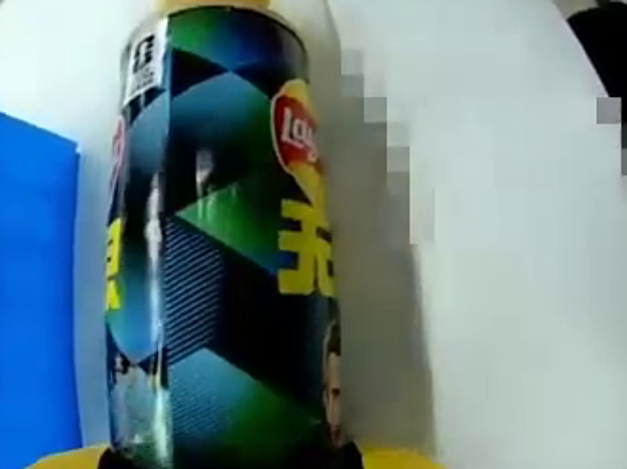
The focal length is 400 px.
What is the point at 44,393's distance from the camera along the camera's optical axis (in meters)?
0.183

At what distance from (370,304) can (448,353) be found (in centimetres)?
3.6

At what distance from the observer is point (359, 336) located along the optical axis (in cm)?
15.1

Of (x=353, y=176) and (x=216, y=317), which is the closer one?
(x=216, y=317)

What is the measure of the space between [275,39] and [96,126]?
204mm

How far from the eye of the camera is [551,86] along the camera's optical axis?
136 mm

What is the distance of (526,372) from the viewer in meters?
0.123

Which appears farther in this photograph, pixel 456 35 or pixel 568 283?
pixel 456 35

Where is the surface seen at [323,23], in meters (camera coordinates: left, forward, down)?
(-0.009, 0.187, -0.107)

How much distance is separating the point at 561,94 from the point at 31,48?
0.534 meters

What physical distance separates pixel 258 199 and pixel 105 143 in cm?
20.2

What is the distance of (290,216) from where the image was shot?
0.322 feet

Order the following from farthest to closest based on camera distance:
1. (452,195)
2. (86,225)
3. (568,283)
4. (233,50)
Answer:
(86,225) → (452,195) → (568,283) → (233,50)

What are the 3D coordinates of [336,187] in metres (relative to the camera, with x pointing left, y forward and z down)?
(-0.010, 0.167, -0.019)

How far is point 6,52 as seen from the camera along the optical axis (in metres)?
0.431

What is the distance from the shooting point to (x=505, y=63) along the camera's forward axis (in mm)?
145

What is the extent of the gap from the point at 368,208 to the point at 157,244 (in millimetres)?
94

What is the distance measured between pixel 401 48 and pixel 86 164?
0.218 meters

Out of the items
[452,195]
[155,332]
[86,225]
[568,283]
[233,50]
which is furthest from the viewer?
[86,225]

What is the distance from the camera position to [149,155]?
0.093 meters

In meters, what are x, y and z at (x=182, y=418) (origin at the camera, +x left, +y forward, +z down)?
(0.027, 0.078, 0.040)

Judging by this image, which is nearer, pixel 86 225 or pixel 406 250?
pixel 406 250

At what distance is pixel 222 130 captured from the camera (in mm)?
96
